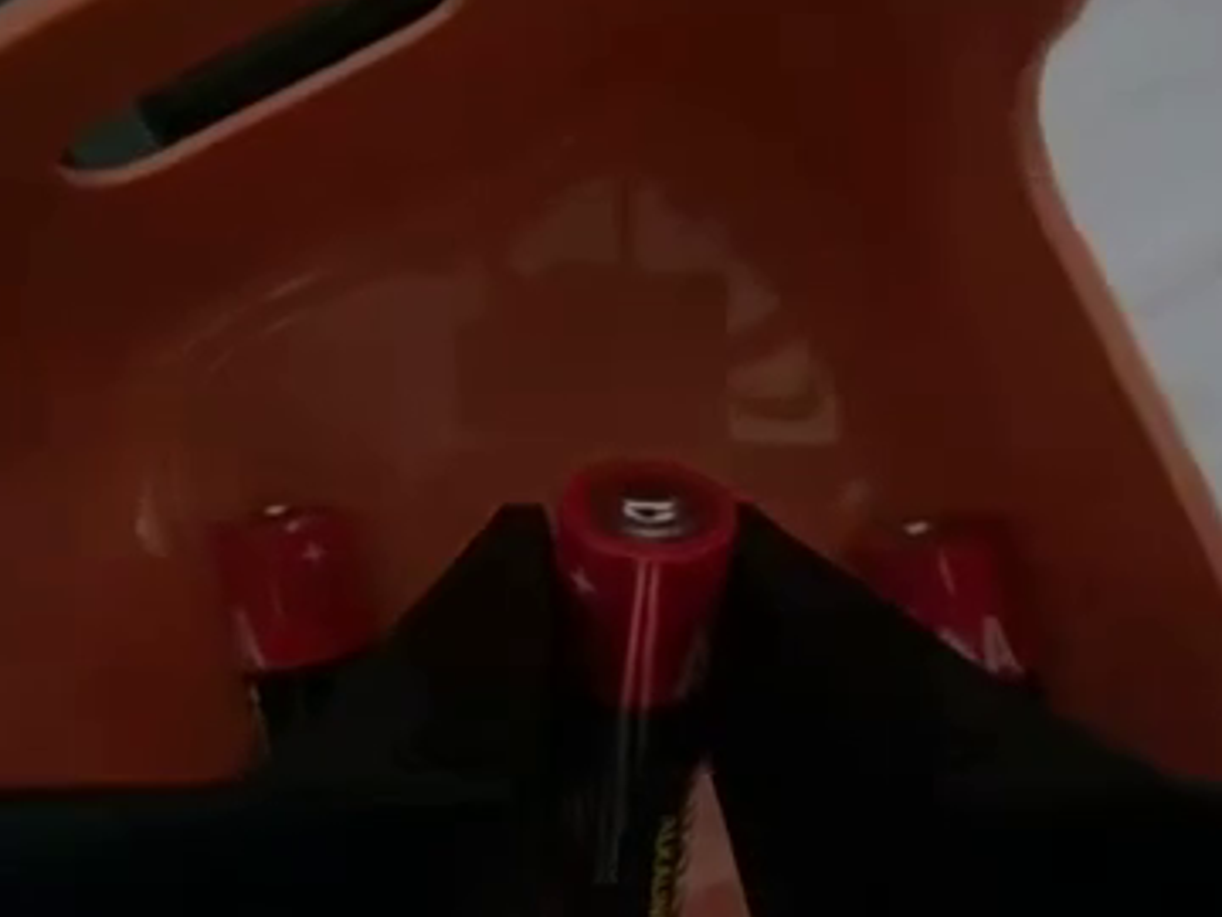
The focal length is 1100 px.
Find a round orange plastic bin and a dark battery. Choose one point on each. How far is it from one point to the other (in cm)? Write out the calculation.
Round orange plastic bin: pixel (650, 215), depth: about 11.7 cm
Dark battery: pixel (286, 551), depth: about 11.0 cm
Difference across the image: about 5.1 cm
Depth difference = 11.7 - 11.0 = 0.7 cm
Distance = sqrt(difference across the image^2 + depth difference^2) = sqrt(5.1^2 + 0.7^2) = 5.1 cm
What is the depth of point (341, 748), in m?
0.061
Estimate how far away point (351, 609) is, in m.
0.112
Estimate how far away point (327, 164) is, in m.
0.098
